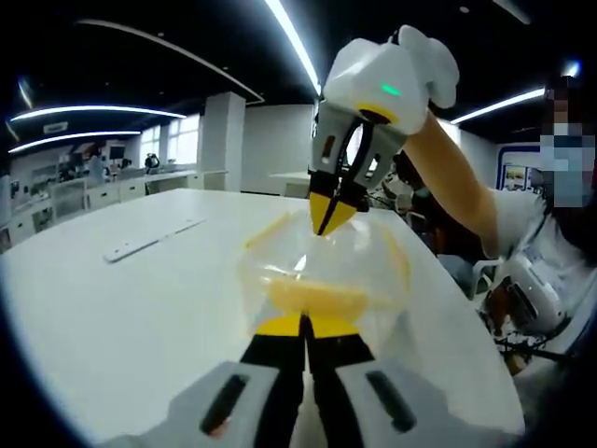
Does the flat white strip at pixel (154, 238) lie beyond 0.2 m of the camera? Yes
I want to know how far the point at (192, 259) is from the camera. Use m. Roughly 0.28 m.
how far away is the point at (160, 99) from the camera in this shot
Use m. It's 3.06 m away.
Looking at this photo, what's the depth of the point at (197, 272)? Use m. It's roughly 0.25 m from the lens.
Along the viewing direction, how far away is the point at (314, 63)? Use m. Close to 2.59 m.
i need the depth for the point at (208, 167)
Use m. The depth is 4.03 m.
